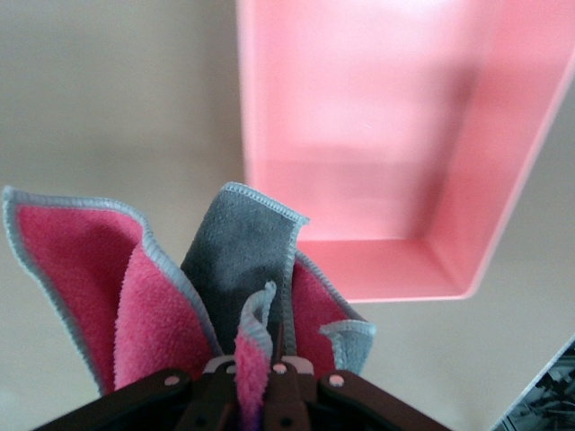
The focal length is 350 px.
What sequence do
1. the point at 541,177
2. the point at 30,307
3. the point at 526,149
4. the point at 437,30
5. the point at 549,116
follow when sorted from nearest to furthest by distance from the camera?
1. the point at 549,116
2. the point at 526,149
3. the point at 437,30
4. the point at 541,177
5. the point at 30,307

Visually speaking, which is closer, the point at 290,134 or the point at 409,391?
the point at 290,134

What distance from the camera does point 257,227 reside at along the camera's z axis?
194mm

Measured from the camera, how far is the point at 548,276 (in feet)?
1.722

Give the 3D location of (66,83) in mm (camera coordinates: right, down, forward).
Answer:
(-213, -128, 329)

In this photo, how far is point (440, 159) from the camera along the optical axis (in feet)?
1.319

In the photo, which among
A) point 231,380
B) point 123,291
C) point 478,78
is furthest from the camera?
point 478,78

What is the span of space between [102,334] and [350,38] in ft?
1.027

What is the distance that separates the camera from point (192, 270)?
19.6cm

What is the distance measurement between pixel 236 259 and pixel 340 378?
100 mm

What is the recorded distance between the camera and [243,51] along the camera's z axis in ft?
1.066

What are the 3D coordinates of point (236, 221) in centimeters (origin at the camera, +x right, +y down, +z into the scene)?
(-3.0, 0.2, 19.5)

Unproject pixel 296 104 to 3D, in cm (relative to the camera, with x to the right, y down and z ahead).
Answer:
(0.6, -11.5, 35.6)

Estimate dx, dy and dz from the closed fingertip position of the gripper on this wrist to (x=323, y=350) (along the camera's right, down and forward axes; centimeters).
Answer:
(2.7, 0.4, 0.0)

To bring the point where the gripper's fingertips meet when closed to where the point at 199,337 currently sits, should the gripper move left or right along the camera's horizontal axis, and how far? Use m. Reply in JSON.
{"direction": "left", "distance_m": 0.027}

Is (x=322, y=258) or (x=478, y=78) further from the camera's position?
(x=322, y=258)

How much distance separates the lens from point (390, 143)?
38.7 cm

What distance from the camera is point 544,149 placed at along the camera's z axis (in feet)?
1.333

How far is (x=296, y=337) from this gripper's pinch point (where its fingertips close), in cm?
1.8

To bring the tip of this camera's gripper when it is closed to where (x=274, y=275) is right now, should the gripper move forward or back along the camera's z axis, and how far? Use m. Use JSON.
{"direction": "forward", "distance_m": 0.027}

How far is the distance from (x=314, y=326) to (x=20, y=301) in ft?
1.608

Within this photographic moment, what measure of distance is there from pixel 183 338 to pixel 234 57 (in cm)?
27.4

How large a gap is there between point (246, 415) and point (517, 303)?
59.9 centimetres

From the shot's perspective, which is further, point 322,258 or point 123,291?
point 322,258

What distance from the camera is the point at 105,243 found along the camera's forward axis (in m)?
0.181

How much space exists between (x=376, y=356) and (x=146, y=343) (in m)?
0.545

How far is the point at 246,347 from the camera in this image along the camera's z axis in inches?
4.78
